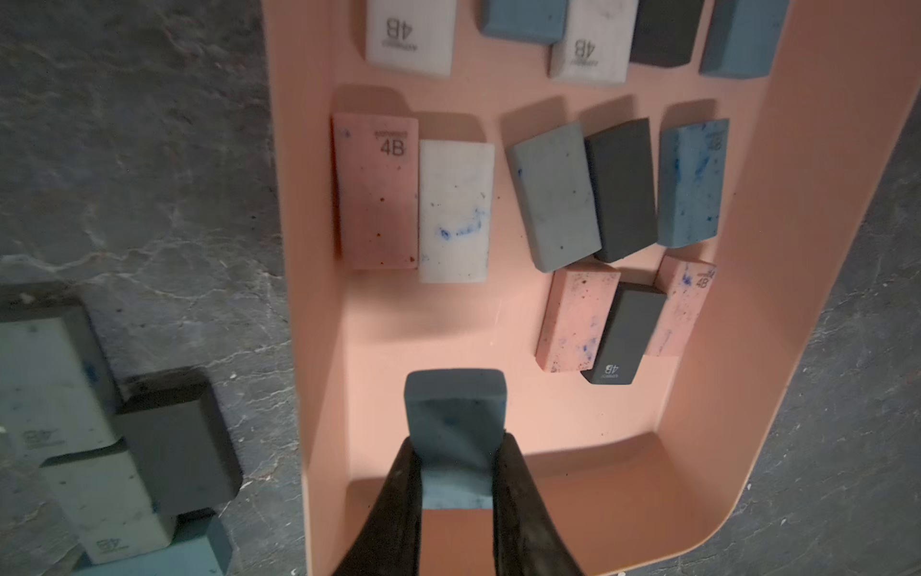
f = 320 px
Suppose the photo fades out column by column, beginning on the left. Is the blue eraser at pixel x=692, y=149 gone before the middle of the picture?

no

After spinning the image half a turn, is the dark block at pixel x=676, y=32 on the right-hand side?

no

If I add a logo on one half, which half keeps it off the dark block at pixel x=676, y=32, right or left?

left

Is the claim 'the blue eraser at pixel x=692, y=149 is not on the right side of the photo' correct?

no

